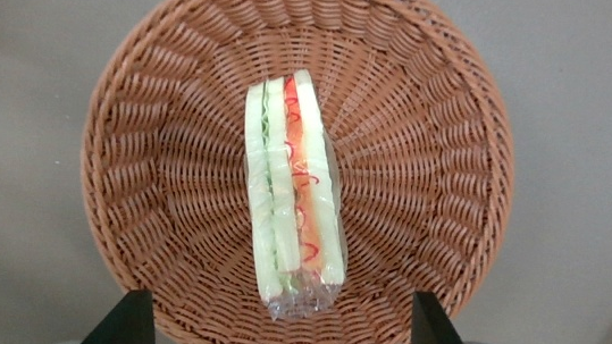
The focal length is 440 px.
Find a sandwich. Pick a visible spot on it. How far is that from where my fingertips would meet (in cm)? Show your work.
Where the fingertips would meet: at (286, 298), depth ≈ 16.3 cm
Sandwich: at (292, 196), depth ≈ 24.7 cm
Forward = object depth - fingertip depth = 24.7 - 16.3 = 8.4 cm
Right of the fingertips ≈ -0.3 cm
Down from the fingertips ≈ -3.0 cm
Distance = √(forward² + right² + down²) = √(8.4² + (-0.3)² + (-3.0)²) = 8.9 cm
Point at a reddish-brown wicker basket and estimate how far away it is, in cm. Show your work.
Position in the image: (167, 59)
Edges: (82, 168), (512, 168)
Size in pixels = 512 - 82 = 430 px
Real size ≈ 29.0 cm
Distance from the camera = focal length × real size / size in pixels = 440 × 29.0 / 430 = 29.7 cm
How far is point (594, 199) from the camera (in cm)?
35.4
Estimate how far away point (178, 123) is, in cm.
33.8
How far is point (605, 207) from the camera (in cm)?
35.5
